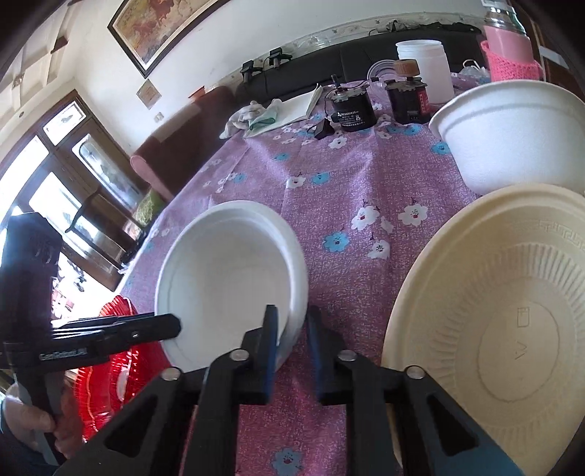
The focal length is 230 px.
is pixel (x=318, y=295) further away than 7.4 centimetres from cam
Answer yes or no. Yes.
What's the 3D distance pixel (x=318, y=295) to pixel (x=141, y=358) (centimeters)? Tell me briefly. 17.8 centimetres or so.
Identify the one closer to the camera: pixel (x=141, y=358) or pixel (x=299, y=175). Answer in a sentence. The nearer one is pixel (x=141, y=358).
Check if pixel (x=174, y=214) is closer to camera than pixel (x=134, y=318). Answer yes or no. No.
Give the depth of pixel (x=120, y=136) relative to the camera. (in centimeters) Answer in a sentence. It's roughly 218.2 centimetres from the lens.
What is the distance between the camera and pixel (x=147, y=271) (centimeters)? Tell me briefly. Looks like 31.3 centimetres.
